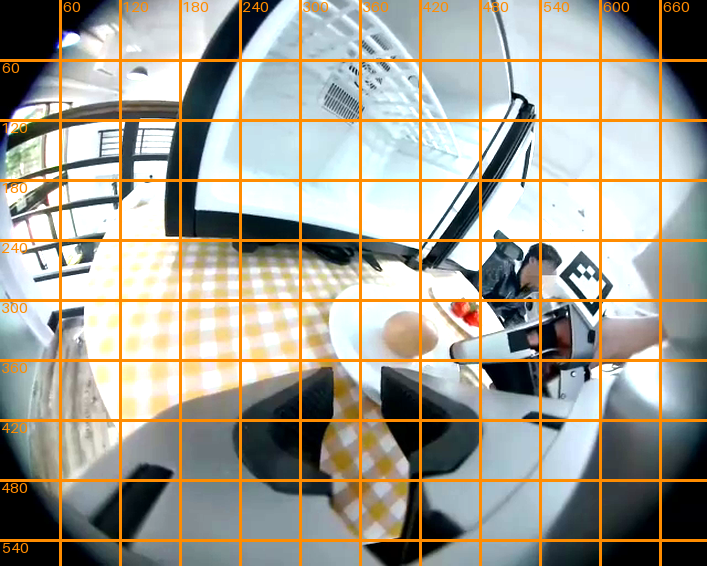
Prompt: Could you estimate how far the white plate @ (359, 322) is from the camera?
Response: It's roughly 0.167 metres from the lens.

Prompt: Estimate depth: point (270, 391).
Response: Estimated at 0.064 metres.

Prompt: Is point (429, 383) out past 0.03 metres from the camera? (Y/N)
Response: Y

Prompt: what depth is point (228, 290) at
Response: I'd say 0.122 metres.

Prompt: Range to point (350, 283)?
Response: 0.214 metres from the camera.

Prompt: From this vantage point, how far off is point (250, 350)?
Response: Estimated at 0.097 metres.

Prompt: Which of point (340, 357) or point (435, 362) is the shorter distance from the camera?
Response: Point (340, 357) is nearer.

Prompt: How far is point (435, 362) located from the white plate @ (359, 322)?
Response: Roughly 0.096 metres.

